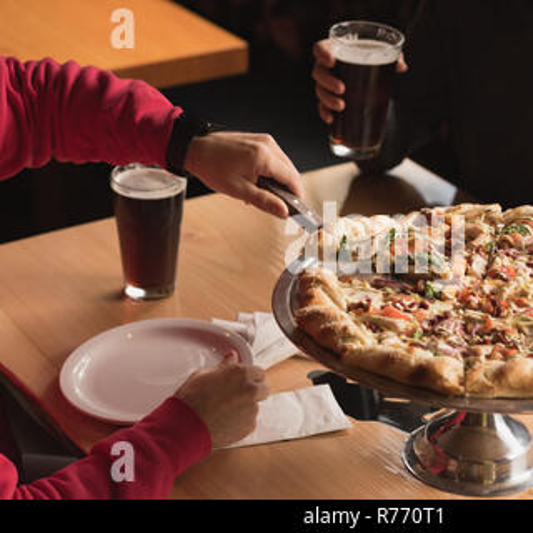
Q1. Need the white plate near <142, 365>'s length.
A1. 18 cm.

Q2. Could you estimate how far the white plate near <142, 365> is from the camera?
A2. 136 cm.

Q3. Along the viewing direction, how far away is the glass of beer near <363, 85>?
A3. 157 cm.

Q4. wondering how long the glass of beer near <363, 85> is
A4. 16 cm.

